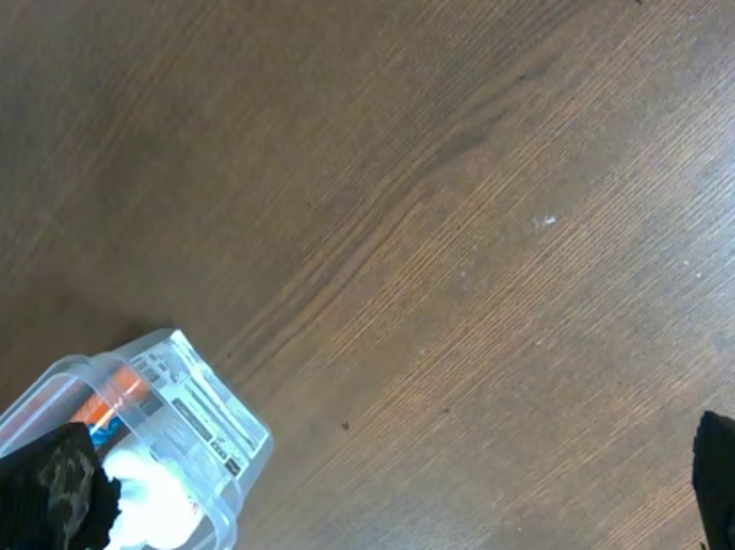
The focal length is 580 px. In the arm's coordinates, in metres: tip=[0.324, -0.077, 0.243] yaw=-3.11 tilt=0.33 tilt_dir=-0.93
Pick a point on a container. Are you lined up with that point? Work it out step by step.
Container: pixel (178, 421)
Where the gripper would land: (457, 236)
Offset right in the image ≈ -0.151 m
Offset up in the image ≈ -0.103 m
Image right, in the arm's axes = (cos(yaw), sin(yaw)) = (cos(-3.11), sin(-3.11)) = (-1.000, -0.032)
Image up, in the arm's axes = (-sin(yaw), cos(yaw)) = (0.032, -1.000)
Move = offset right × image right + offset up × image up = -0.151 × (-1.000, -0.032) + (-0.103) × (0.032, -1.000) = (0.148, 0.108) m
Target = tip + move = (0.324, -0.077) + (0.148, 0.108) = (0.472, 0.031) m
Length of the move = √(0.148² + 0.108²) = 0.183 m
Lined up (within 0.02 m)? 0.183 ≥ 0.02, so no
